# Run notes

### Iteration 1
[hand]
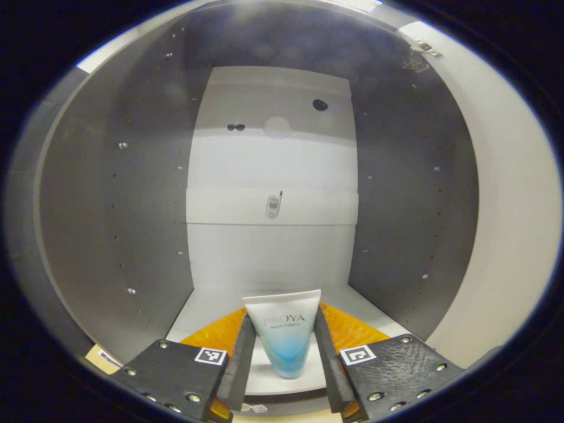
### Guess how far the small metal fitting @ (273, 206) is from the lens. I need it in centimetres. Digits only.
37.7

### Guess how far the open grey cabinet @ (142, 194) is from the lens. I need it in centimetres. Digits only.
18.3


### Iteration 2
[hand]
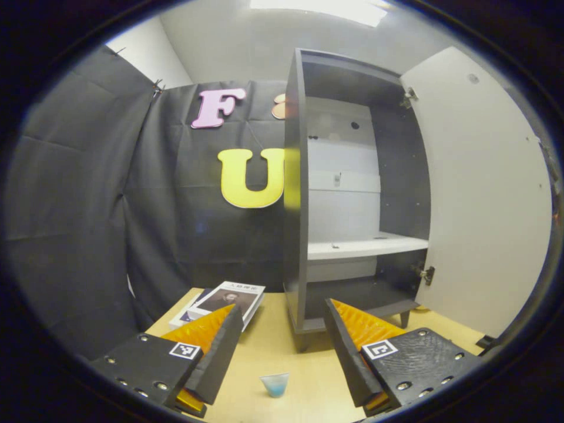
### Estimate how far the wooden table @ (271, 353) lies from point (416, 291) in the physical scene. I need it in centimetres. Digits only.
46.3

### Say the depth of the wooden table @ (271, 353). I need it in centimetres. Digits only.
37.9

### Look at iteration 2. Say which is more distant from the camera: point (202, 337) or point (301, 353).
point (301, 353)


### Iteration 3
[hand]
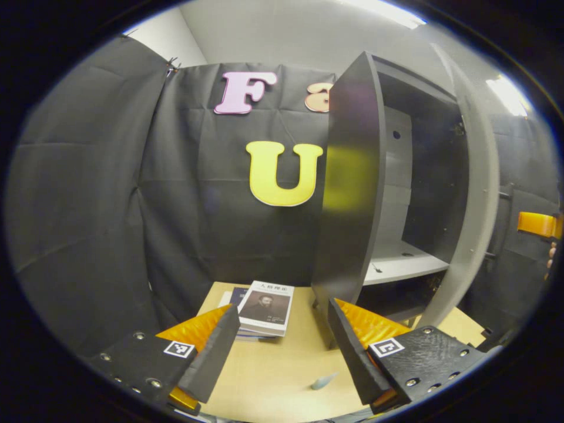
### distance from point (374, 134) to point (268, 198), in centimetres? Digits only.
55.9

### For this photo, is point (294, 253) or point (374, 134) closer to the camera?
point (374, 134)

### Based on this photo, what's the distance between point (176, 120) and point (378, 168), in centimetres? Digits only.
92.5


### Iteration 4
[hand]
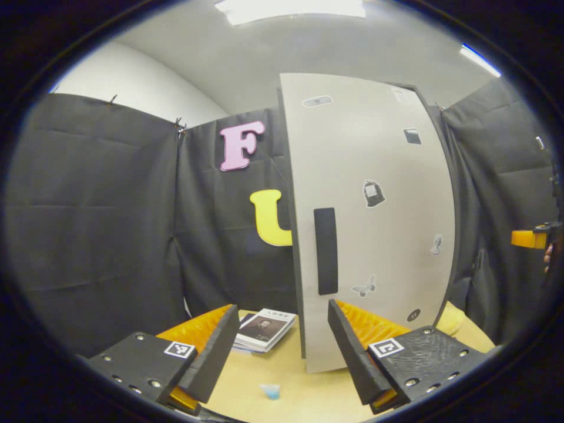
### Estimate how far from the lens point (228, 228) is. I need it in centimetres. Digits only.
99.6

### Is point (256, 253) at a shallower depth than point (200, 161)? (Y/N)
Y

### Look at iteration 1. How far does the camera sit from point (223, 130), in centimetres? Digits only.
35.6

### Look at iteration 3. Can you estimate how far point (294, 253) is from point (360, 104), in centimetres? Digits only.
73.5

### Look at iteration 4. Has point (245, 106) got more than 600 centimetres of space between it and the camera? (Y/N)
N

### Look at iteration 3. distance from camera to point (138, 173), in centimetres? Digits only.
69.7

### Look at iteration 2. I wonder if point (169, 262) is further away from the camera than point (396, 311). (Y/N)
Y

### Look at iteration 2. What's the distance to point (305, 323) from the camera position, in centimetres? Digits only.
36.2

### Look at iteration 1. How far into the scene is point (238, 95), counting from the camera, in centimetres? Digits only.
35.6

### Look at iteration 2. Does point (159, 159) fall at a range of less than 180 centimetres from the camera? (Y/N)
Y

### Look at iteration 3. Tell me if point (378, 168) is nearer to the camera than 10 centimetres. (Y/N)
N

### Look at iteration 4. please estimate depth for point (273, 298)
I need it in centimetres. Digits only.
90.3

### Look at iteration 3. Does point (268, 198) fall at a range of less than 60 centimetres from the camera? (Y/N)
N

